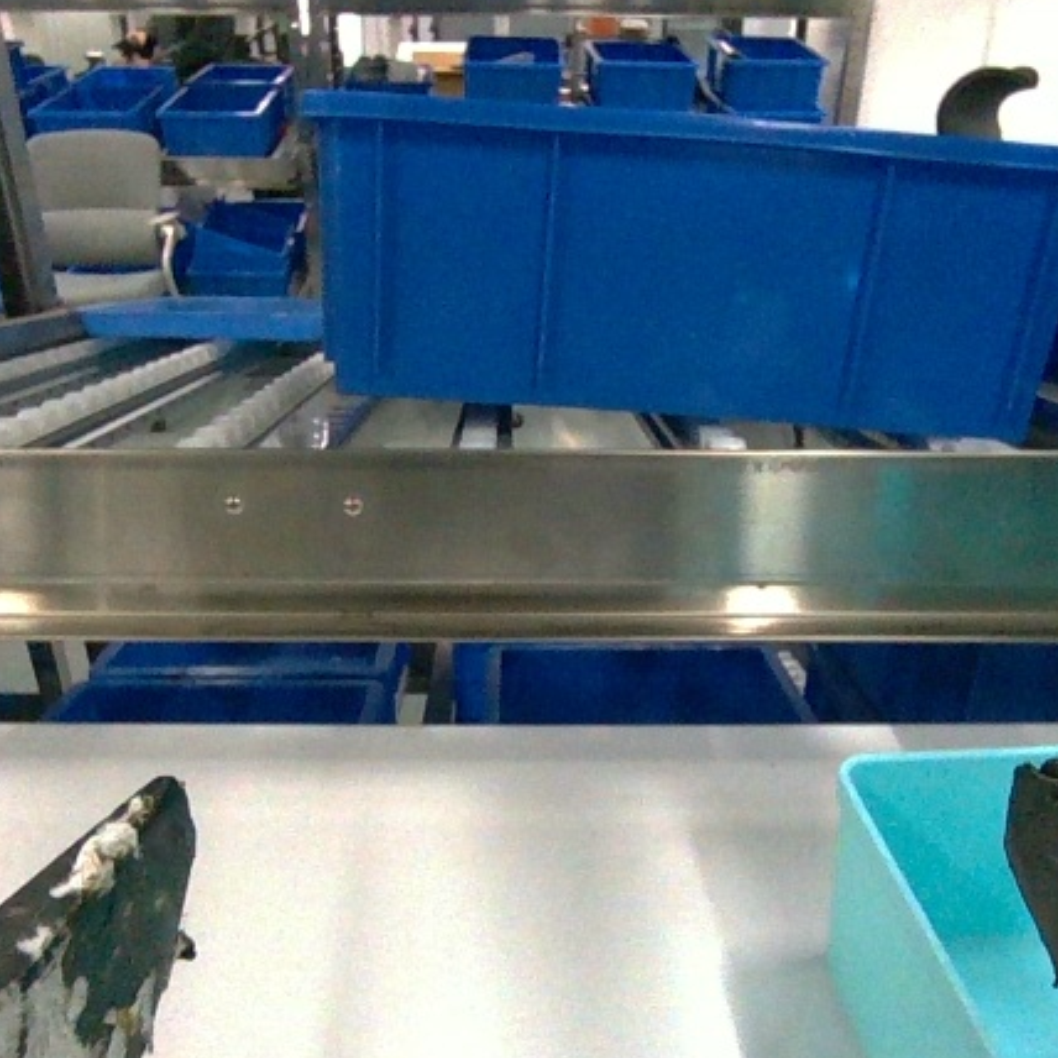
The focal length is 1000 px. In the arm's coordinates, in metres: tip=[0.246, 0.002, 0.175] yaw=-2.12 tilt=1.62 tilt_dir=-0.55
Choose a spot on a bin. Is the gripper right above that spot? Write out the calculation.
Bin: at (923, 960)
Spot straight below the gripper: below the picture
Error right in the picture ≈ 0.120 m
Error up in the picture ≈ 0.144 m
Picture right, in the arm's axes = (cos(yaw), sin(yaw)) = (cos(-2.12), sin(-2.12)) = (-0.522, -0.853)
Picture up, in the arm's axes = (-sin(yaw), cos(yaw)) = (0.853, -0.522)
Move = error right · picture right + error up · picture up = 0.120 · (-0.522, -0.853) + 0.144 · (0.853, -0.522) = (0.060, -0.178) m
New position = tip + move = (0.246, 0.002) + (0.060, -0.178) = (0.306, -0.176) m
Length of the move = √(0.060² + (-0.178)²) = 0.188 m
Lined up (within 0.02 m)? 0.188 ≥ 0.02, so no
